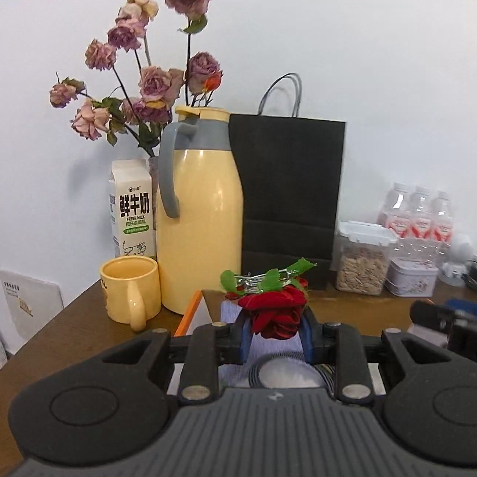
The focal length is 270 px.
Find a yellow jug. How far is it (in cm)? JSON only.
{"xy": [202, 220], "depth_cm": 37.2}
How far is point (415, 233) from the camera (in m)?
0.58
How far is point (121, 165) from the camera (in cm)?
43.6
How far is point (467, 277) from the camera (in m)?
0.61
